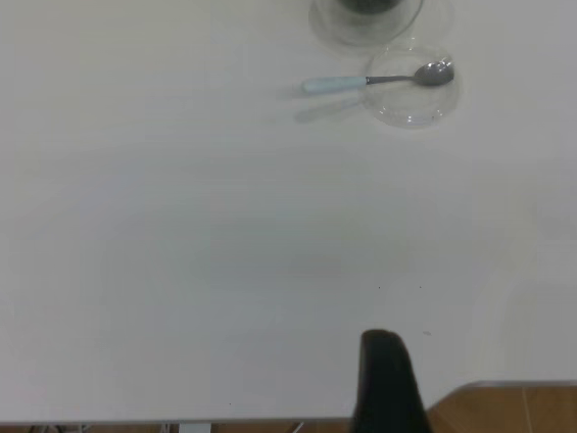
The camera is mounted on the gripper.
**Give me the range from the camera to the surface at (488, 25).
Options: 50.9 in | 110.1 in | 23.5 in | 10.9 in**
23.5 in

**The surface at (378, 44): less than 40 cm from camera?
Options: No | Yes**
No

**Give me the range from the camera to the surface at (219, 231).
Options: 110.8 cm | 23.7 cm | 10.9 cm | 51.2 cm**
51.2 cm

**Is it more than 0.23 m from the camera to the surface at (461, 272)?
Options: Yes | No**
Yes

